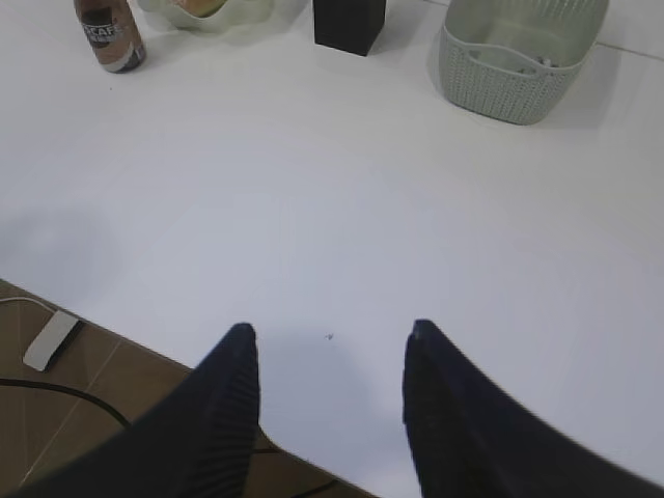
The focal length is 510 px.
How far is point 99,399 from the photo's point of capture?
115.5cm

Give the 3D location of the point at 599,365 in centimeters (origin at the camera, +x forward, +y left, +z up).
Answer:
(42.9, -22.1, -11.4)

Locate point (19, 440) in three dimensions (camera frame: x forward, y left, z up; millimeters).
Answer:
(1114, 687, -461)

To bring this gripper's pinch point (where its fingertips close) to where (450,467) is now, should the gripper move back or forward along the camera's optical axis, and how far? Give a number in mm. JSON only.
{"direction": "back", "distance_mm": 36}

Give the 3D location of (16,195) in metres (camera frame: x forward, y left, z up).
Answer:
(0.533, 0.331, 0.034)

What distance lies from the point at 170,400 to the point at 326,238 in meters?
0.416

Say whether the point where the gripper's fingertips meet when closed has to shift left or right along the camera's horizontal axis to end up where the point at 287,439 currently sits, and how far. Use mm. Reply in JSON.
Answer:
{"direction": "left", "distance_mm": 36}

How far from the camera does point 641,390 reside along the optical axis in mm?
417

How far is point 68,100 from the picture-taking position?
60.7 cm

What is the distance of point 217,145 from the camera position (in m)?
0.566

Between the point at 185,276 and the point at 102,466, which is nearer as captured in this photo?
the point at 102,466

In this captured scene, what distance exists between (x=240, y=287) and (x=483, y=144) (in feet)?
1.002

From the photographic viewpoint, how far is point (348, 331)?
447mm

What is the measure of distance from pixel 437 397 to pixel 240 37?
2.145 ft

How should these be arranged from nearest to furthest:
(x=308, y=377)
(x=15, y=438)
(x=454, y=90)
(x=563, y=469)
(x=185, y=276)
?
1. (x=563, y=469)
2. (x=308, y=377)
3. (x=185, y=276)
4. (x=454, y=90)
5. (x=15, y=438)

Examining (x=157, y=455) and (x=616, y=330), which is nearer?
(x=157, y=455)

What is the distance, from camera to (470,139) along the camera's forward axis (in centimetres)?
56.7

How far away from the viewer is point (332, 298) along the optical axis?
46.5 cm

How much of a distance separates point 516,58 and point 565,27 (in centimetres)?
20.8

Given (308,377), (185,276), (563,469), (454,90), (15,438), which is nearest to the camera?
(563,469)

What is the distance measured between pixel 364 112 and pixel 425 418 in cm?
52.1

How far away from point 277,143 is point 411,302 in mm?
234

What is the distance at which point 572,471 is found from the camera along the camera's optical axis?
0.064 m

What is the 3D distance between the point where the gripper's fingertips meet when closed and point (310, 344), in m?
0.329

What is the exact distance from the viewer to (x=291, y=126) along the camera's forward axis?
22.86 inches

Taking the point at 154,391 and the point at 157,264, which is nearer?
the point at 157,264

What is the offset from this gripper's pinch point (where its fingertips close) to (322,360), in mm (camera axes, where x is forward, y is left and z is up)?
(312, 10, -87)
